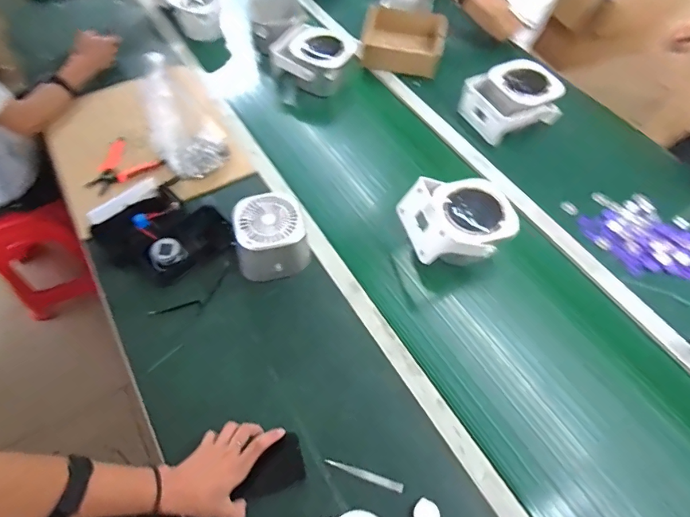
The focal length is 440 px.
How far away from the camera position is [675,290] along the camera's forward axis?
91.1cm

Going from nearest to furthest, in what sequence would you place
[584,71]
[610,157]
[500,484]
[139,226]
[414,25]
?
1. [500,484]
2. [139,226]
3. [610,157]
4. [414,25]
5. [584,71]

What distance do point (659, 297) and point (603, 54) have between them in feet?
5.985

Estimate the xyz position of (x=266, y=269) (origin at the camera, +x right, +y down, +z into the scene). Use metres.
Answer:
(-0.153, 0.022, 0.833)

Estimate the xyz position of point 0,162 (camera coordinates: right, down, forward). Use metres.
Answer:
(-0.894, -0.249, 1.076)

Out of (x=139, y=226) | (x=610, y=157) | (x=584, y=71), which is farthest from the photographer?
(x=584, y=71)

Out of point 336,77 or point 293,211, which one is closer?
point 293,211

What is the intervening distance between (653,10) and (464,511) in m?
2.363

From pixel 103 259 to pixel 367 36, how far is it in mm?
889

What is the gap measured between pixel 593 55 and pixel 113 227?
2399mm

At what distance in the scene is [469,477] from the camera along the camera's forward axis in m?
0.699

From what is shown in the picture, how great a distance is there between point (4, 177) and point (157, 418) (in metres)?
0.870

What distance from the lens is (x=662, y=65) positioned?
205.0cm

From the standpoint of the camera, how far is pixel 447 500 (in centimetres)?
69.2

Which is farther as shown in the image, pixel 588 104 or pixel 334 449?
pixel 588 104

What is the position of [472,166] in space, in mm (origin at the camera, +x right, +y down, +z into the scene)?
(304, -221, 1086)

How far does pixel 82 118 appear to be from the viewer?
99.7 centimetres

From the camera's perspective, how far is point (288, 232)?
2.606 feet

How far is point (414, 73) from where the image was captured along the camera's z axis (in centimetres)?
120.9

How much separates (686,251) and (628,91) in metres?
1.590

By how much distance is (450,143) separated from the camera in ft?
3.650

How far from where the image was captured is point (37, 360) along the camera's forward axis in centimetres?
143.6

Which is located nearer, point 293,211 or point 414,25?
point 293,211
